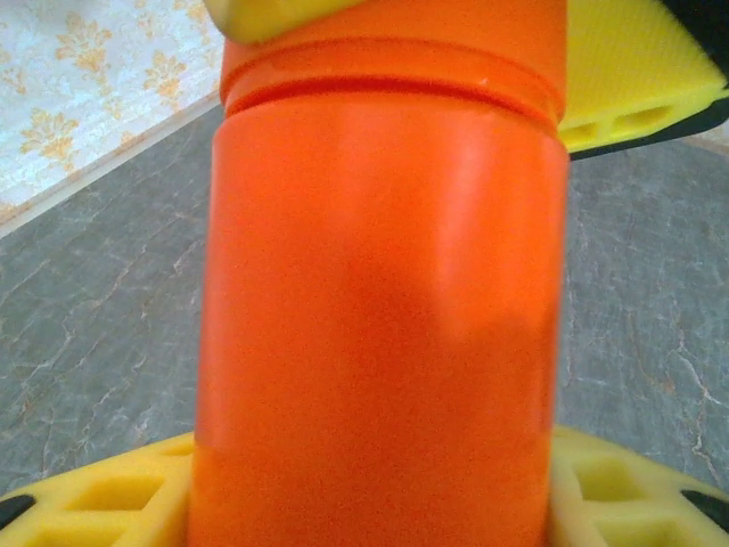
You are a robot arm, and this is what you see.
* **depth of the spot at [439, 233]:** 5.0 centimetres
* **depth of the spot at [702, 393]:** 32.6 centimetres
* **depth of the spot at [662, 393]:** 32.5 centimetres
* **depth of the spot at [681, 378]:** 33.3 centimetres
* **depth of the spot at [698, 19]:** 7.6 centimetres
